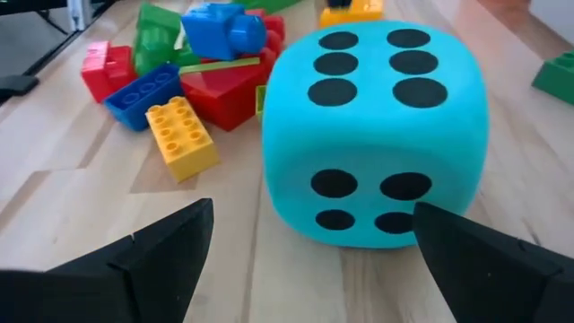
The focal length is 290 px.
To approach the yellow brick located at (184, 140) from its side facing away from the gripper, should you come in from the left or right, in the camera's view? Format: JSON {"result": "left"}
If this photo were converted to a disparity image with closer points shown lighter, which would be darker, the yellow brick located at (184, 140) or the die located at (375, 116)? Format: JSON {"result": "the yellow brick"}
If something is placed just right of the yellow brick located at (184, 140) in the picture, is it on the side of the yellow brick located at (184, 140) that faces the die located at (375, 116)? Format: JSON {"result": "yes"}
